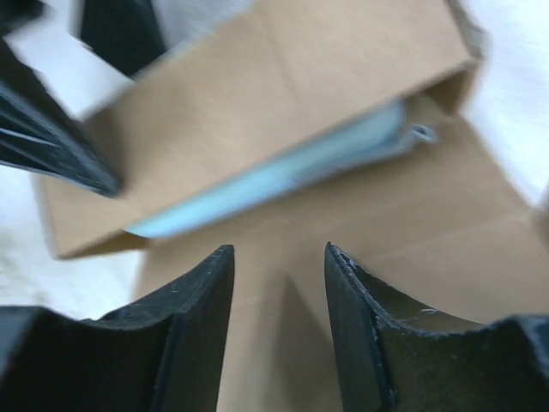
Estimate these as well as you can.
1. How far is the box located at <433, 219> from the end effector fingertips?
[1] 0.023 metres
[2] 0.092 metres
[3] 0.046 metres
2
